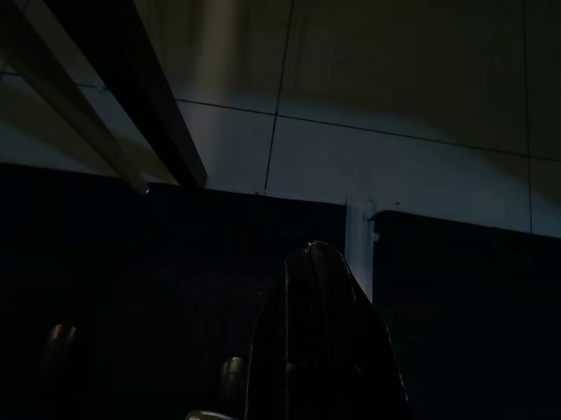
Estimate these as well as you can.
<question>Please report the distance between the lens and the point at (331, 199).</question>
<answer>709 mm.</answer>
<question>How much is the distance from the point at (152, 56) to the point at (331, 199)?</question>
<answer>448 mm.</answer>
<question>Tell me whether the point at (152, 56) is closer to the camera than the point at (51, 345).</question>
<answer>Yes.</answer>
<question>camera to the point at (432, 331) distance pls</question>
<answer>662 mm.</answer>
<question>Under 360 mm from the camera, the point at (199, 92)?</question>
<answer>No.</answer>
<question>does the camera sit more than 2000 mm from the point at (183, 94)</question>
<answer>No.</answer>
<question>what is distance of the point at (222, 65) to the camera</question>
<answer>782 mm.</answer>
